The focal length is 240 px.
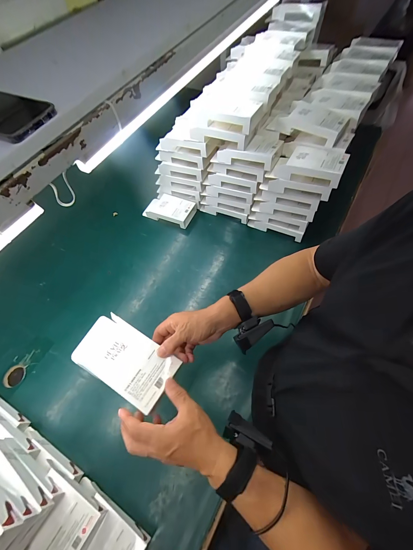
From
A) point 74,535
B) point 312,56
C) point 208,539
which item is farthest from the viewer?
point 312,56

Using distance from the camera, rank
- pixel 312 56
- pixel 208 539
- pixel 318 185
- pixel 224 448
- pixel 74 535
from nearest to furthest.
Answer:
pixel 224 448
pixel 74 535
pixel 208 539
pixel 318 185
pixel 312 56

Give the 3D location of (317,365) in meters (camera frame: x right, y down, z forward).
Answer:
(0.137, 0.111, 0.294)

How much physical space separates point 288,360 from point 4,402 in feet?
2.345

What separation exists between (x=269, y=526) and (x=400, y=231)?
0.379 metres

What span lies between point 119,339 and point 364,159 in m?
1.282

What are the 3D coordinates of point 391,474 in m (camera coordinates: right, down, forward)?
(0.141, 0.152, 0.182)

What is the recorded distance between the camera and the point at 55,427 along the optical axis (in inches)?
23.22

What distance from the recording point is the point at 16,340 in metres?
0.712

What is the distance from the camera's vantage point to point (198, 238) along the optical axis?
84.8 cm

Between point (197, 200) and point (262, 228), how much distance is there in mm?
258

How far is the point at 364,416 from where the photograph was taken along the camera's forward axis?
21.0 centimetres

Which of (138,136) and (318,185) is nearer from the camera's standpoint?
(318,185)

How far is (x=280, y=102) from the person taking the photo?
80.2cm

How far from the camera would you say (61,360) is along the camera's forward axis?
0.672 metres

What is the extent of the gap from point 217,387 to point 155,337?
0.257m

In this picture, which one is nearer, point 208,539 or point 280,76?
point 208,539

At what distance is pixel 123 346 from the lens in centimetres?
41.6

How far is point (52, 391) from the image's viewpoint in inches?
24.92

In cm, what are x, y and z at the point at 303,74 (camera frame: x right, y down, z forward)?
(34.3, -70.6, 84.4)

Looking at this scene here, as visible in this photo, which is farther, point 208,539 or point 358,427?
point 208,539

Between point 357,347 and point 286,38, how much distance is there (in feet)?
3.697

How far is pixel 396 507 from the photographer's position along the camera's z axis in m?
0.176
